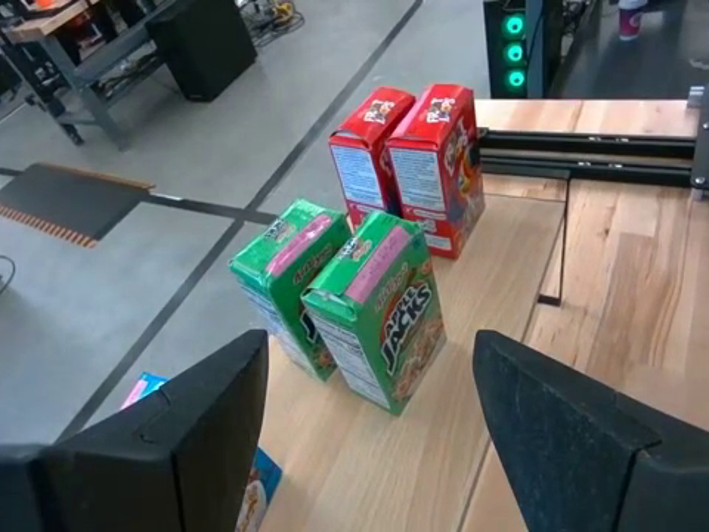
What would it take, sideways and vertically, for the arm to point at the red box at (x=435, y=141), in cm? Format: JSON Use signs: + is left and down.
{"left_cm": -5.9, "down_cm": -2.6}

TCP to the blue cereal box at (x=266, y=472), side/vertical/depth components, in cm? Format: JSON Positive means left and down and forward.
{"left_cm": 5.5, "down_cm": 17.5, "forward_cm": 15.1}

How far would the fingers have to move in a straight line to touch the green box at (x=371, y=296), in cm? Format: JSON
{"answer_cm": 14.8}

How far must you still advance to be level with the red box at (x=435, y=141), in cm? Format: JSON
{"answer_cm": 24.3}

